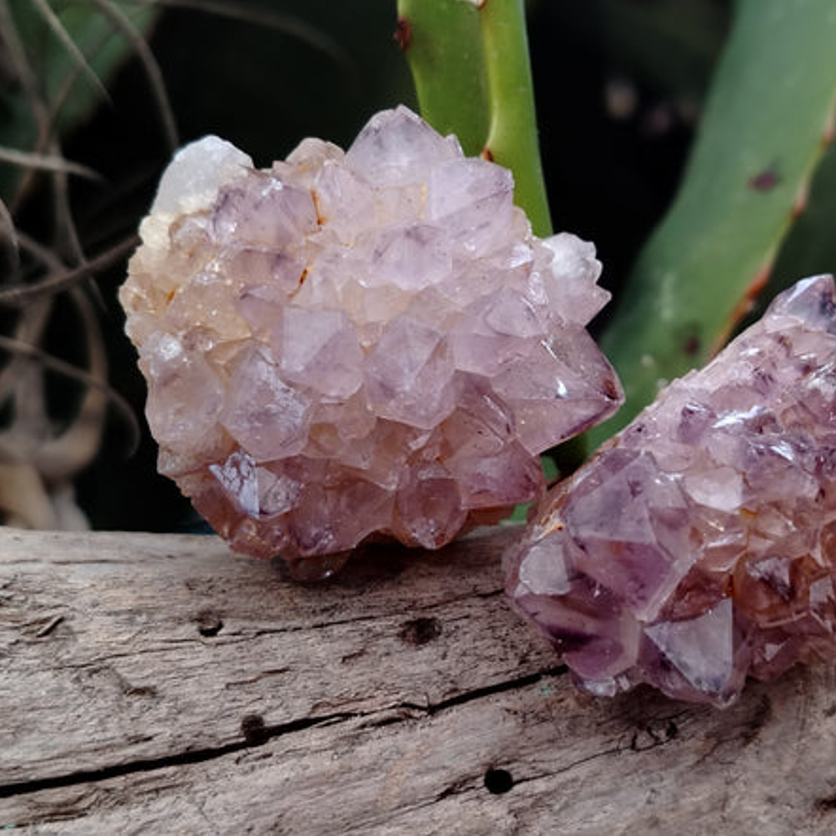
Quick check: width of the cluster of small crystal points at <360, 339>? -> About 5.6 centimeters
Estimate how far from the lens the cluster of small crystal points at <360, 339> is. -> About 20.6 centimeters
